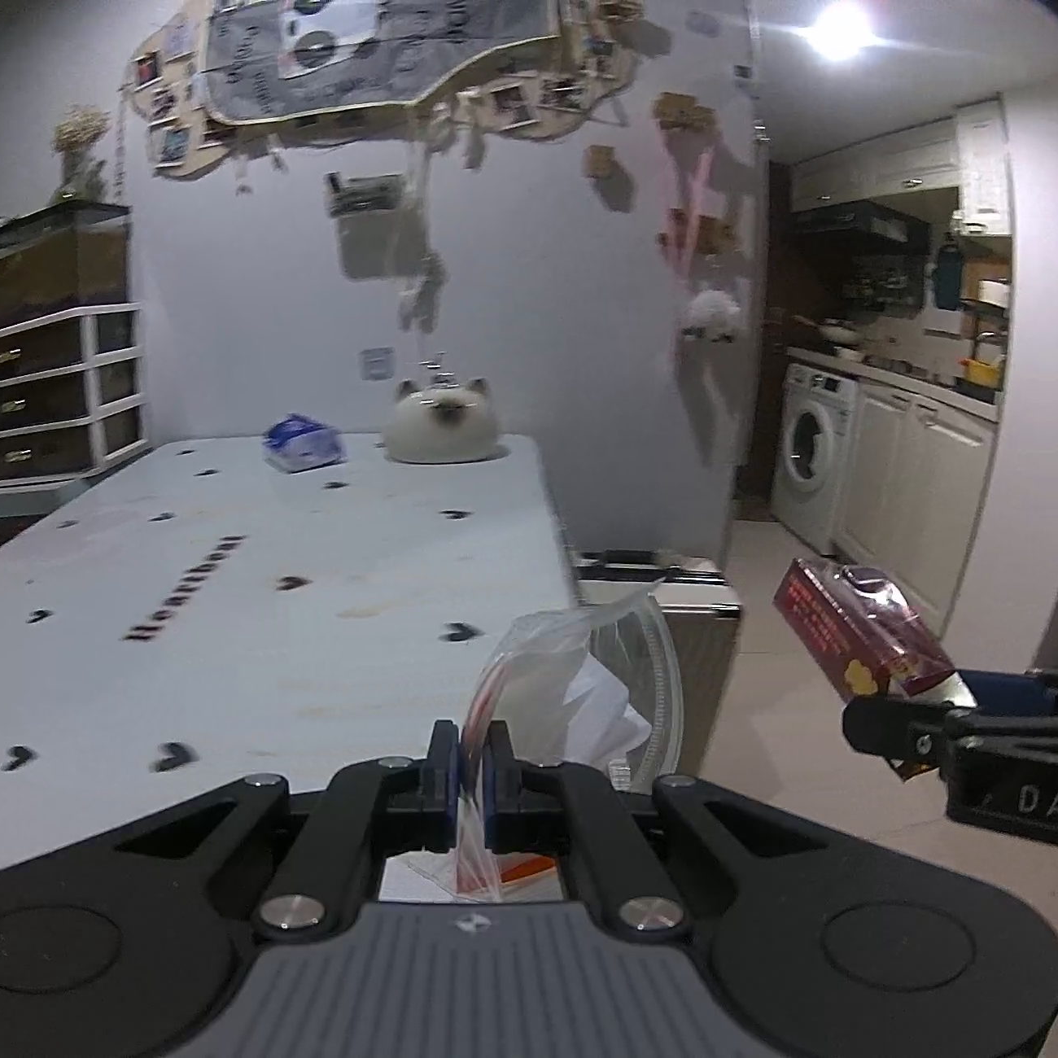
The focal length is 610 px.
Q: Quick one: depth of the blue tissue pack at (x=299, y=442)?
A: Estimated at 83.0 cm.
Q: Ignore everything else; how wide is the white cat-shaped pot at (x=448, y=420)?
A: Roughly 15.4 cm.
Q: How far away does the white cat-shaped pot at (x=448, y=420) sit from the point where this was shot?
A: Around 84.2 cm.
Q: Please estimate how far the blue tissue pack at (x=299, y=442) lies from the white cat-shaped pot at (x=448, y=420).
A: Close to 21.6 cm.
